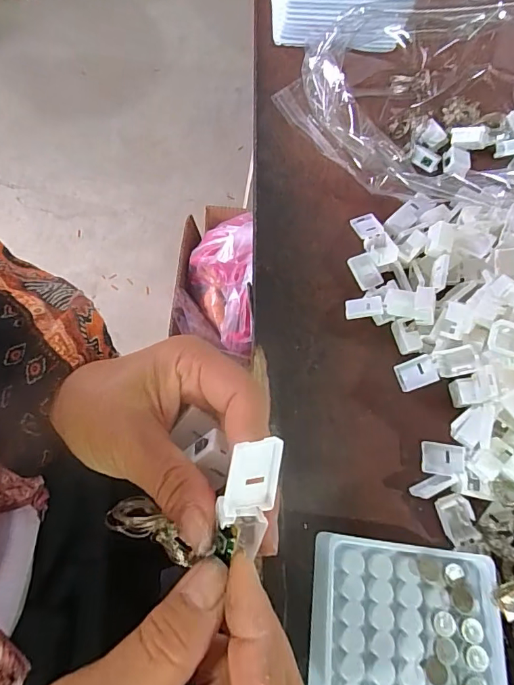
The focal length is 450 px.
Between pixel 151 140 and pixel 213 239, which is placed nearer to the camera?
pixel 213 239

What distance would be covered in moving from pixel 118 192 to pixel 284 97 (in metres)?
0.93

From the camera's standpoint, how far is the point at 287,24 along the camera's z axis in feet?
1.33

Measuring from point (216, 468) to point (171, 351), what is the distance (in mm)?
57

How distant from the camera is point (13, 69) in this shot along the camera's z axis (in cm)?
127.1

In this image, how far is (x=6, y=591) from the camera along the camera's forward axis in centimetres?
33.8

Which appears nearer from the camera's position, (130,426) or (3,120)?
(130,426)

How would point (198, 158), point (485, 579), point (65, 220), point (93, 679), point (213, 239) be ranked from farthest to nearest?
1. point (198, 158)
2. point (65, 220)
3. point (213, 239)
4. point (485, 579)
5. point (93, 679)

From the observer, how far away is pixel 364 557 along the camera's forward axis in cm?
27.9

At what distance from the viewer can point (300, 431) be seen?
0.32 meters

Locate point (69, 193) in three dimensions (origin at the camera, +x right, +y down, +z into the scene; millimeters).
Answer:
(-518, -420, 1143)

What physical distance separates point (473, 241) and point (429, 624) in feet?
0.80

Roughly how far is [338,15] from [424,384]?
356mm

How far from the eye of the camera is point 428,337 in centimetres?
33.0

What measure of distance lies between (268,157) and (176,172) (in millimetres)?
914

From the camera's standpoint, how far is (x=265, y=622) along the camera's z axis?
0.16m

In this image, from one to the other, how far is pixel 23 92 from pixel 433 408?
1536mm

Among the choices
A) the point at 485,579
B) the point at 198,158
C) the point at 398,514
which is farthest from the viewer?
the point at 198,158

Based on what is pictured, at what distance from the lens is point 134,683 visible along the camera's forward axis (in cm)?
15.3

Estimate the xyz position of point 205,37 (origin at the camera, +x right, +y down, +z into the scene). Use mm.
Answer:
(-184, -1087, 1416)

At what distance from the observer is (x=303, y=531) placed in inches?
12.08

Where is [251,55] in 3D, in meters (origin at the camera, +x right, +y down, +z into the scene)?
(-0.020, -0.954, 1.335)

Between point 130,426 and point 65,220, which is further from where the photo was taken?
point 65,220
